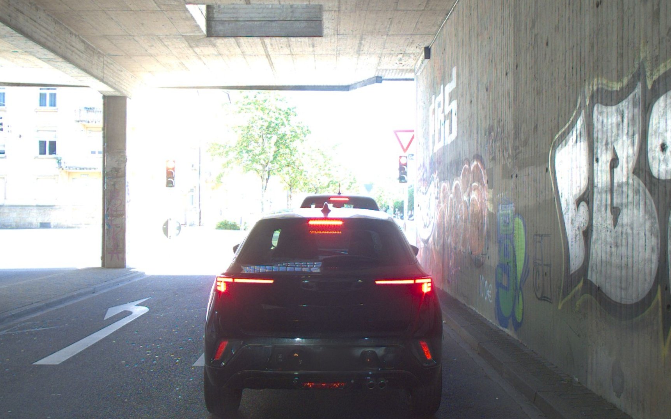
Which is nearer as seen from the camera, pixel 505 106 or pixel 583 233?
pixel 583 233

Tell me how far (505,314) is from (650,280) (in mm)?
3588

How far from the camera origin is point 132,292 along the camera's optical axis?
465 inches

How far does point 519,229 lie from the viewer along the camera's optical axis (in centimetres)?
726

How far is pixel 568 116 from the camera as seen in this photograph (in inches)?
229

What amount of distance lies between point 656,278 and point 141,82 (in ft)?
48.3

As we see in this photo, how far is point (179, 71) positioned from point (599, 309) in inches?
499

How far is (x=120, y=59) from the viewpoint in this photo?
14315 millimetres

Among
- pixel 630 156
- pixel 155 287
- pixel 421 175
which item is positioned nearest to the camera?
pixel 630 156

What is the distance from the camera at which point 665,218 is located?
163 inches

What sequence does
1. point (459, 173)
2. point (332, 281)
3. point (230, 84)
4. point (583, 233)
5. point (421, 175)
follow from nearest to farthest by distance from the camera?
point (332, 281) → point (583, 233) → point (459, 173) → point (421, 175) → point (230, 84)

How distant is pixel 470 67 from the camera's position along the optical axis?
986 centimetres

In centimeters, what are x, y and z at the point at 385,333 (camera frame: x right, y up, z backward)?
(34, -80, -426)

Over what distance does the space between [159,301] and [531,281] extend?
21.4 feet

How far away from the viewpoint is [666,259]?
4.12m

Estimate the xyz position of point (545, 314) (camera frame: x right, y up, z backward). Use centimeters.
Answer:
(215, -102, -638)

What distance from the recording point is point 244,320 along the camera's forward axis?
4320 millimetres

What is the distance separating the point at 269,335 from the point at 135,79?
43.7 ft

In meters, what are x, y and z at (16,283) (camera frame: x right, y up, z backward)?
(-6.54, -1.45, -13.12)

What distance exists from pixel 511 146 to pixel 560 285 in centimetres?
216

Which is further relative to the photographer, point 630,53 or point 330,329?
point 630,53

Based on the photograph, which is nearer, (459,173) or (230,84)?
(459,173)

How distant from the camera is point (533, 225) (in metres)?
6.80
